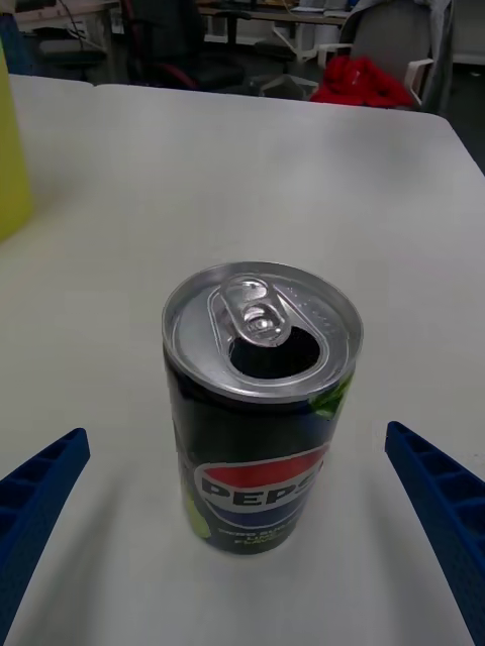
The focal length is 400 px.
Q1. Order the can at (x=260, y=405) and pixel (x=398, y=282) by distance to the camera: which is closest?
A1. The can at (x=260, y=405).

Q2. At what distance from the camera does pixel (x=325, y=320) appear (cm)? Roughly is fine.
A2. Approximately 11 centimeters.

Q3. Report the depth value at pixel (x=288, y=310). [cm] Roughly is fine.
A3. Approximately 11 centimeters.

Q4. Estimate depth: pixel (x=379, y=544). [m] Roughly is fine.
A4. Approximately 0.16 meters.

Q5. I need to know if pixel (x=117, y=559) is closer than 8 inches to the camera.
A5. Yes.

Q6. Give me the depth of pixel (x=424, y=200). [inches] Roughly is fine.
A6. Approximately 16 inches.

